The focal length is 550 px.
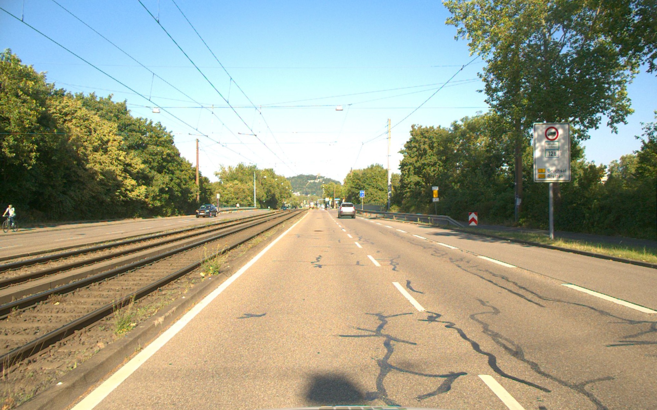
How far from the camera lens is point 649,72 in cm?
1909

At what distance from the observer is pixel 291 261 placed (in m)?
14.7

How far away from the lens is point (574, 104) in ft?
93.4

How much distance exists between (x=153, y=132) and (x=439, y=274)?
66.3m

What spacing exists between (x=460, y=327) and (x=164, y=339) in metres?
3.61

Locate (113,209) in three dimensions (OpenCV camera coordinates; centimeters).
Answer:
(-2354, 86, 5904)

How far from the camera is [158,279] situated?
11708 mm

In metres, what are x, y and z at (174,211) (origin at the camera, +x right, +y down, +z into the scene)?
(-22.33, 1.29, 77.31)

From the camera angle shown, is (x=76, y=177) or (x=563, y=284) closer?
(x=563, y=284)

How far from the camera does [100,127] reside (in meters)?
60.1

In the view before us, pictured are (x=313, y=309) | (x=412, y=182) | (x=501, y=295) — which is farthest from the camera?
(x=412, y=182)

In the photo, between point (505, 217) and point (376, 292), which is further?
point (505, 217)

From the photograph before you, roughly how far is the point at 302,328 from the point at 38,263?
10.7 meters

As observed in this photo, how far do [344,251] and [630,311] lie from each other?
10560 millimetres

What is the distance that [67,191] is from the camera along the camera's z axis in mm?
50649

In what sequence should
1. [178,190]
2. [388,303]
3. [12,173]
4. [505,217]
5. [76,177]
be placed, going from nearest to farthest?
1. [388,303]
2. [505,217]
3. [12,173]
4. [76,177]
5. [178,190]

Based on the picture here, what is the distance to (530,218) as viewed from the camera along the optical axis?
35.0 meters

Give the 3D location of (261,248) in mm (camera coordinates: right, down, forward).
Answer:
(-2365, 1474, 18098)

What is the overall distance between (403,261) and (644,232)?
49.7 ft

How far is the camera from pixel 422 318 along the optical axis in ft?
24.9

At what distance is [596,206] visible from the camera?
28106 mm

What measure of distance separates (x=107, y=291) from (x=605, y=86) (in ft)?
99.6

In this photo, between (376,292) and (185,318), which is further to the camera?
(376,292)
